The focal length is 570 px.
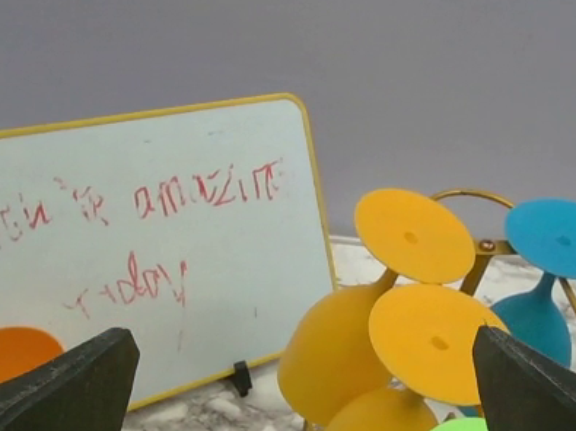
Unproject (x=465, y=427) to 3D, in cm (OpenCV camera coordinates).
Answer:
(7.7, 9.2, 23.5)

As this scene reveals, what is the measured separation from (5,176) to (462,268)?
1.308ft

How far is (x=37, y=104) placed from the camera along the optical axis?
70.0cm

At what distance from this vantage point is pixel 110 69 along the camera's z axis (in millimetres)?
671

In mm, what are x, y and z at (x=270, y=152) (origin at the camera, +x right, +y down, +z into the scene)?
(-18, -66, 616)

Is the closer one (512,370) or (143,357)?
(512,370)

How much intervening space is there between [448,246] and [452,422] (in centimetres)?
11.7

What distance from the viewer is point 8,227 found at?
51.4cm

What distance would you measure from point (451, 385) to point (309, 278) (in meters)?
0.394

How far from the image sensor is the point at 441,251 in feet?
1.056

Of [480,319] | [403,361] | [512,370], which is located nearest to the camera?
[512,370]

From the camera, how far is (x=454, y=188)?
2.548 feet

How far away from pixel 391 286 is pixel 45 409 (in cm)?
27.6

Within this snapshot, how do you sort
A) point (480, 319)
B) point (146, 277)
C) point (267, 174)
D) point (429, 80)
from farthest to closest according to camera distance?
point (429, 80) → point (267, 174) → point (146, 277) → point (480, 319)

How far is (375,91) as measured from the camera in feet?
2.239

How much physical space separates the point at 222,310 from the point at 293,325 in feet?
0.286

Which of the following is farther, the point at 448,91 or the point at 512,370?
the point at 448,91

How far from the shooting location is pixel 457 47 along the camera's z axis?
64.5 cm

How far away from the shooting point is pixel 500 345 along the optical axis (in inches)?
4.92

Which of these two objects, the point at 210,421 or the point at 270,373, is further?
the point at 270,373

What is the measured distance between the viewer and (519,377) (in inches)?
4.36

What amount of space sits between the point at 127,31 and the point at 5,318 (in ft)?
1.061

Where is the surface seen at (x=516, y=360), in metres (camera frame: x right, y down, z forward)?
(0.047, 0.030, 0.113)
